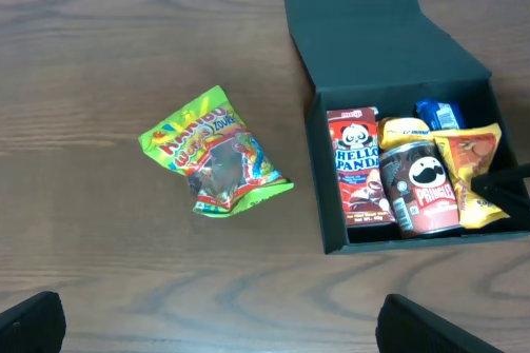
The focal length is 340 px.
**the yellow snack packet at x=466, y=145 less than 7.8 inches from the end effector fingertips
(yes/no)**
no

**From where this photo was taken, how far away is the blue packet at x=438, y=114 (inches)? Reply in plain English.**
From where the picture was taken, the blue packet at x=438, y=114 is about 16.3 inches away.

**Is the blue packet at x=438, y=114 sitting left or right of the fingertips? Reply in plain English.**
The blue packet at x=438, y=114 lies to the gripper's right.

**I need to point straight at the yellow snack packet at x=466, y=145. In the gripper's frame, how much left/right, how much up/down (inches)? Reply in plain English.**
The in-plane displacement from the gripper axis to the yellow snack packet at x=466, y=145 amounts to 10.7 inches to the right and 1.9 inches down.

